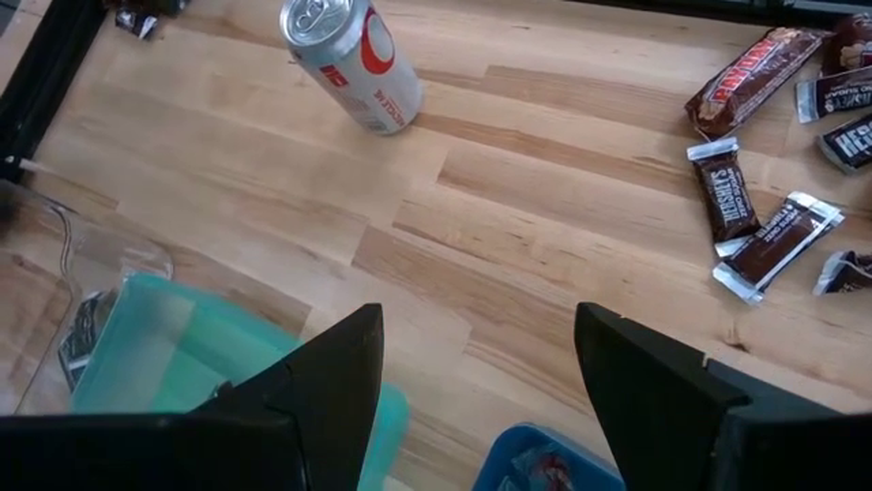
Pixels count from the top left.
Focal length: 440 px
If I'm looking through this camera, how far away is the maroon-brown candy bar @ x=733, y=94, in centimetres? Leave out the unit.
=> 29.3
Set the gripper width for the maroon-brown candy bar @ x=733, y=94: how wide is it, in centimetres? Leave out the unit.
=> 3.2
